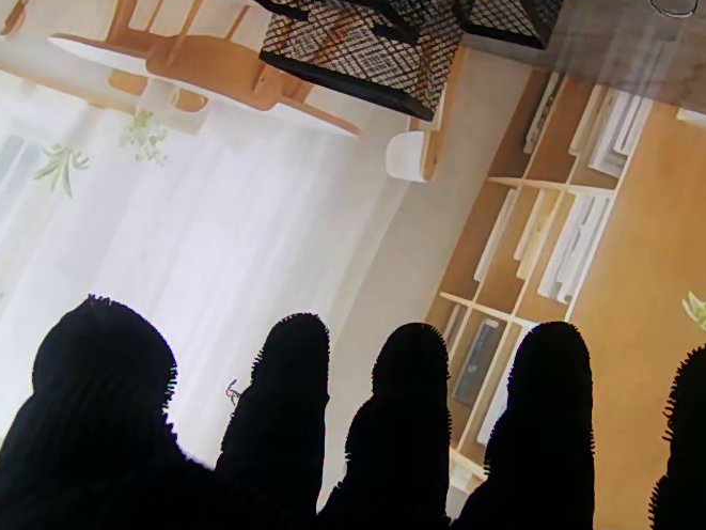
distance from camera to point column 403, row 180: 540 millimetres
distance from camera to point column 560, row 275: 488 millimetres
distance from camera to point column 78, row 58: 689 millimetres
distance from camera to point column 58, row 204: 644 millimetres
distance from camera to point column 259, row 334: 550 millimetres
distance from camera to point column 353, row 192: 549 millimetres
